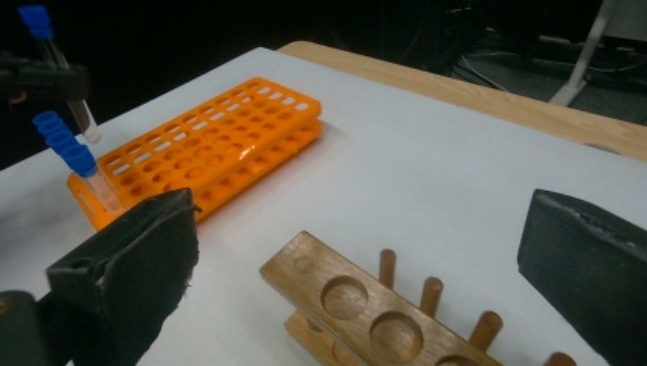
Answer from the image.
Tell me the distance from the viewpoint to the point at (141, 78). I need it in inches. Just the number.
=> 40.9
Which of the point at (130, 151) and the point at (118, 127) is at the front, depth-wise?
=> point at (130, 151)
Which is the far one, the point at (353, 327) or the point at (382, 67)?
=> point at (382, 67)
Could you figure out which of the point at (266, 276) and the point at (519, 165) is farther away?
=> point at (519, 165)
The point at (519, 165) to the point at (353, 327), how far, in inches? Just the number.
=> 10.5
